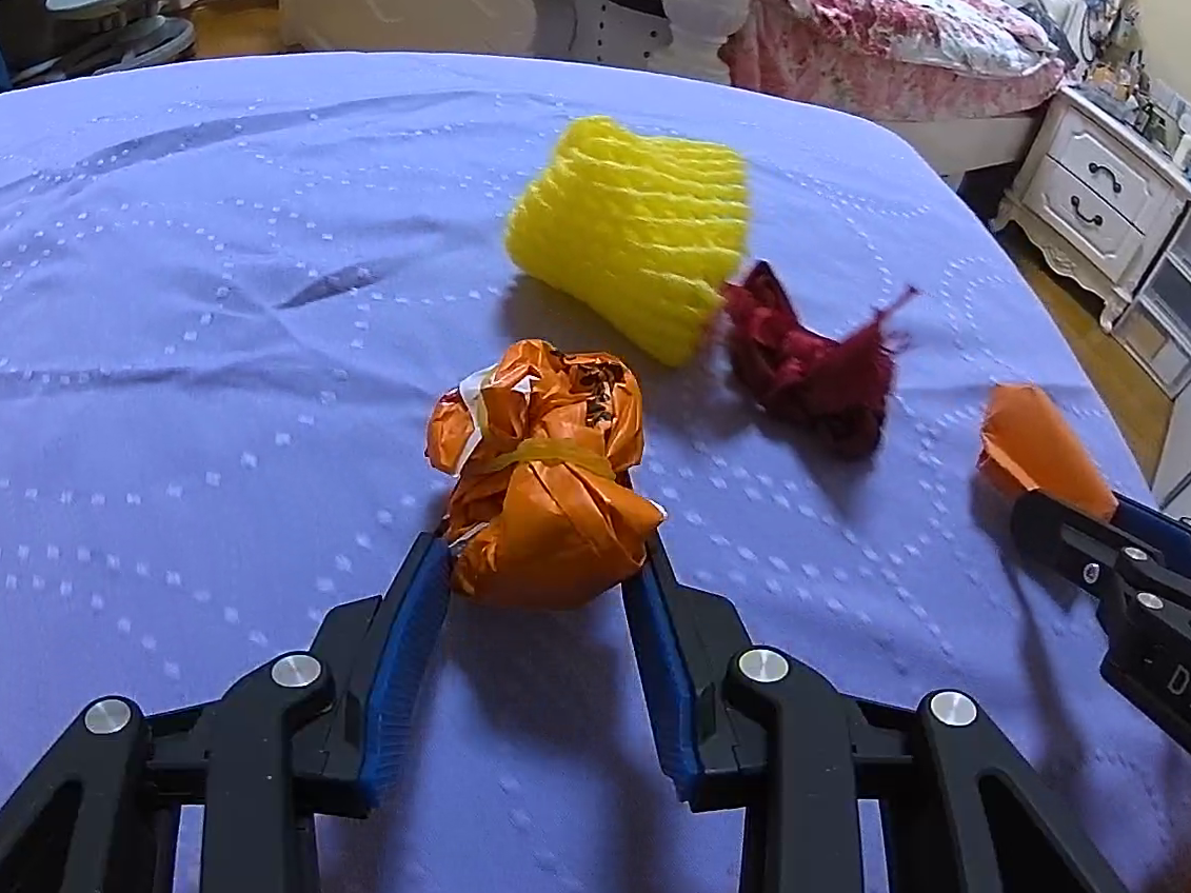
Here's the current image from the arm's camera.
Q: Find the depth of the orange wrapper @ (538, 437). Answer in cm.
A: 11.1 centimeters
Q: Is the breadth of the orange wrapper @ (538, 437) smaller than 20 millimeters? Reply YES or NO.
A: NO
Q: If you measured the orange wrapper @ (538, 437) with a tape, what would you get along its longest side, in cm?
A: 5.1 centimeters
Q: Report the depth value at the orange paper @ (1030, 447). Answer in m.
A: 0.151 meters
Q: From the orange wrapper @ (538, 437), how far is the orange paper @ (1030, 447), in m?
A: 0.154 meters
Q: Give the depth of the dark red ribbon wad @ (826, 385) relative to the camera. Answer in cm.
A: 15.8 centimeters
